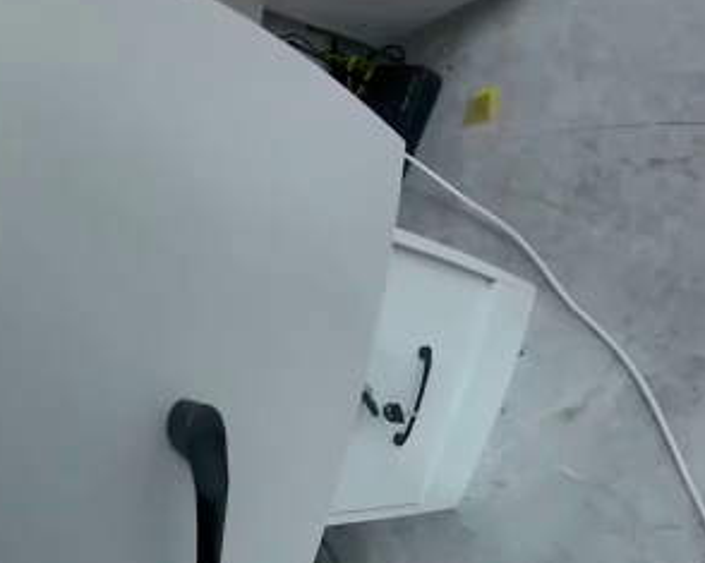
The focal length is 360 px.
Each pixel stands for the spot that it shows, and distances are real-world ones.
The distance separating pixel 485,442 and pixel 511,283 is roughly 22 centimetres.
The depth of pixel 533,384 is 49 centimetres.
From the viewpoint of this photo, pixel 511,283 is 49 centimetres away.
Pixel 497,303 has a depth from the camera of 49 centimetres.
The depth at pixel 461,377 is 47 centimetres.
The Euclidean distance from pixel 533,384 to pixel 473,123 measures 42 centimetres.
